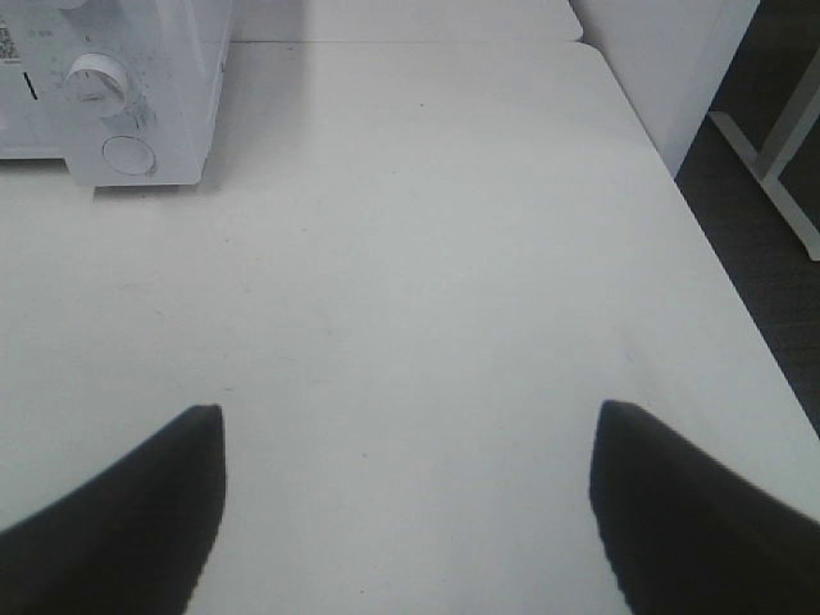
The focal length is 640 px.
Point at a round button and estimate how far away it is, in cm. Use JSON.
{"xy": [126, 154], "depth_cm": 47.3}
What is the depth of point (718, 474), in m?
0.09
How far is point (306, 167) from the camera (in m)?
0.55
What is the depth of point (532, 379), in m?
0.42
